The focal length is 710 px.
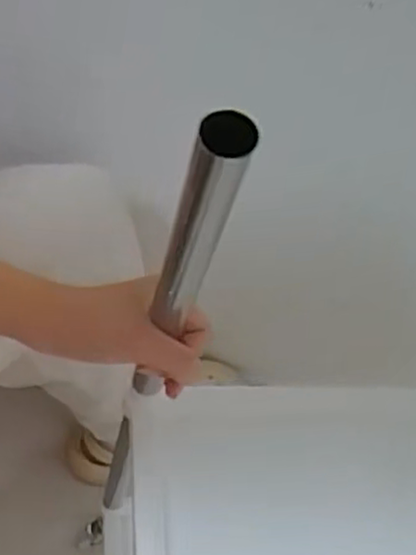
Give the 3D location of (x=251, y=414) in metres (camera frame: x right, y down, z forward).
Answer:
(0.032, 0.102, 0.523)

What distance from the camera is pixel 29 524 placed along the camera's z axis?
0.91 meters

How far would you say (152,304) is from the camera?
0.38 meters

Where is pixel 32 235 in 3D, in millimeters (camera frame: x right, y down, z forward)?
(-152, -36, 613)

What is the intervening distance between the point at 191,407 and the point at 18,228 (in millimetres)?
222

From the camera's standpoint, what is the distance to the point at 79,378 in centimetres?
65.0

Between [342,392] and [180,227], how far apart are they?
25.6 cm

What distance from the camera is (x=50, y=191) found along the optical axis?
587 mm

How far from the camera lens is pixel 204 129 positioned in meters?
0.27

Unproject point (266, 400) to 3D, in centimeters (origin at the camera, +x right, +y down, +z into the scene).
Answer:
(4.2, 9.1, 52.5)

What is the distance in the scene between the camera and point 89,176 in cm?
58.5

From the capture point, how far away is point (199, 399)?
51.6cm

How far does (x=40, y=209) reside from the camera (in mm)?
597

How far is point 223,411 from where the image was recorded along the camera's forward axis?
51.9cm
